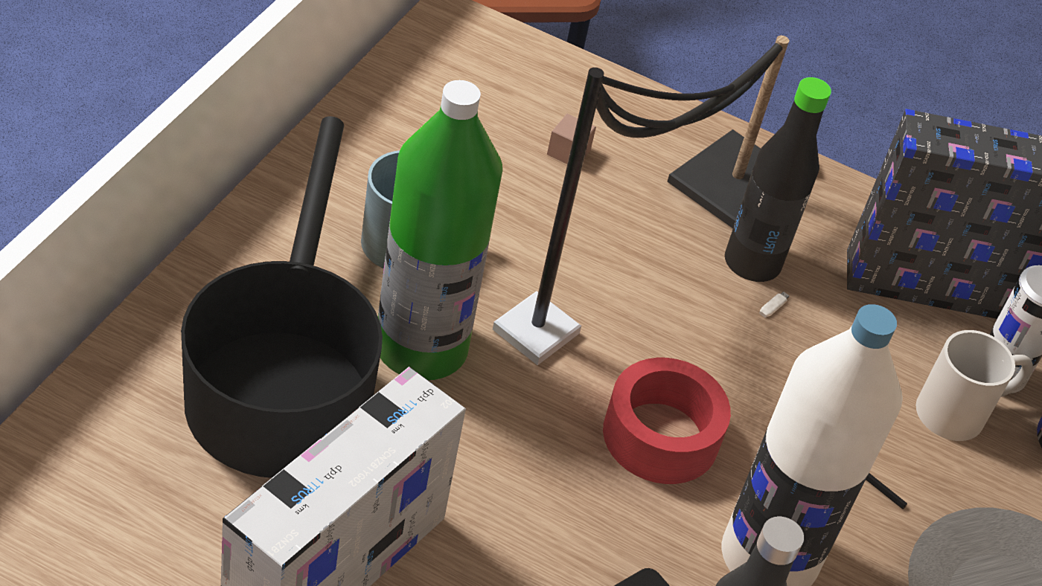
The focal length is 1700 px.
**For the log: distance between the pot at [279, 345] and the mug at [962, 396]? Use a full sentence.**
The distance separating the pot at [279, 345] and the mug at [962, 396] is roughly 63 cm.

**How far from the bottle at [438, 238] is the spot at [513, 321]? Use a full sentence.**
distance from the spot at [513, 321] to the bottle at [438, 238] is roughly 20 cm

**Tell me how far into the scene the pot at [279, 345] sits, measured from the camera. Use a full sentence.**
The camera sees the pot at [279, 345] at a depth of 155 cm.

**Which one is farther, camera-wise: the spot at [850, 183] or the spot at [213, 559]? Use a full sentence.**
Between the spot at [850, 183] and the spot at [213, 559], the greater distance from the camera belongs to the spot at [850, 183].

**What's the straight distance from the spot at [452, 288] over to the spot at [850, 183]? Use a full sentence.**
As the crow flies, the spot at [452, 288] to the spot at [850, 183] is 56 cm.

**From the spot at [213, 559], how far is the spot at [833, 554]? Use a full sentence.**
In the real scene, the spot at [213, 559] and the spot at [833, 554] are separated by 54 cm, point to point.

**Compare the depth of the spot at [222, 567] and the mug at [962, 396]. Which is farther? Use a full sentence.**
Comparing the mug at [962, 396] and the spot at [222, 567], the more distant object is the mug at [962, 396].

